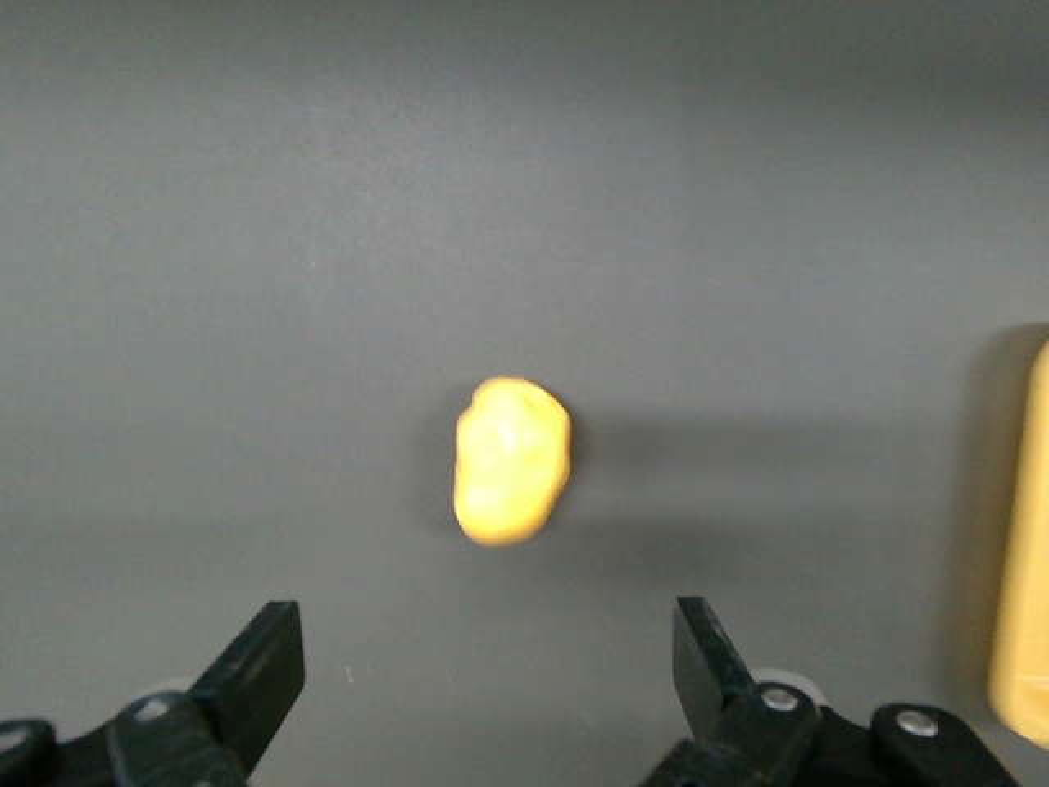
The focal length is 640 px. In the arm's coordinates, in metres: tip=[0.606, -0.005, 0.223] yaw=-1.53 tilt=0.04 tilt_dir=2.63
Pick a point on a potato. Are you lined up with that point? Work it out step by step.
Potato: at (513, 461)
Where the gripper would land: (516, 477)
Gap right in the picture ≈ -0.002 m
Gap up in the picture ≈ 0.009 m
Picture right, in the arm's axes = (cos(yaw), sin(yaw)) = (cos(-1.53), sin(-1.53)) = (0.041, -0.999)
Picture up, in the arm's axes = (-sin(yaw), cos(yaw)) = (0.999, 0.041)
Move = gap right × picture right + gap up × picture up = -0.002 × (0.041, -0.999) + 0.009 × (0.999, 0.041) = (0.009, 0.002) m
Goal = tip + move = (0.606, -0.005) + (0.009, 0.002) = (0.615, -0.003) m
Length of the move = √(0.009² + 0.002²) = 0.009 m
Lined up (within 0.02 m)? 0.009 < 0.02, so yes
